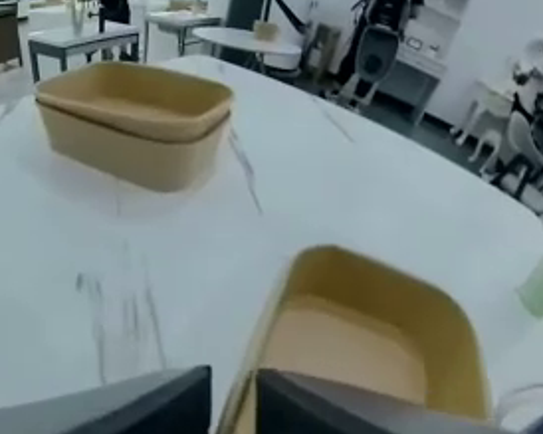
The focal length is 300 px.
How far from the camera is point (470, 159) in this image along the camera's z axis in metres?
2.921

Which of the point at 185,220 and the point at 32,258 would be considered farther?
the point at 185,220

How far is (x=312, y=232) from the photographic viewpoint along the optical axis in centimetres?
24.4

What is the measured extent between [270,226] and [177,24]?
2856mm

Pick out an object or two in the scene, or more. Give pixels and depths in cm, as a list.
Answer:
- smaller container [371,347]: 15.3 cm
- larger container [137,121]: 19.0 cm

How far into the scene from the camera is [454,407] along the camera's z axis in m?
0.128

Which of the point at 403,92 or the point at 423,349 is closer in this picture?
the point at 423,349

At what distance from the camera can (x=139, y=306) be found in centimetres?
15.5

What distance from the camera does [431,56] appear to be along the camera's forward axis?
3.030 m

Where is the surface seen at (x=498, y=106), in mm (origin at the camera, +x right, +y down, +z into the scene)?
(2524, -1212, 2819)

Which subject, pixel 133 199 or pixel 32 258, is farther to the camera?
pixel 133 199

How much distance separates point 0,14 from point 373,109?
430.5 centimetres

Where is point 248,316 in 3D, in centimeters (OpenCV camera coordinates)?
(-1.3, 5.9, 17.2)

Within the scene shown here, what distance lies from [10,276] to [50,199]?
0.073 meters

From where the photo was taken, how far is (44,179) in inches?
7.96

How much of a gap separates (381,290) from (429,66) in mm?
3677

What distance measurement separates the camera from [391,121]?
10.055ft

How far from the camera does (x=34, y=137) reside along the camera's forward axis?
23.6 centimetres
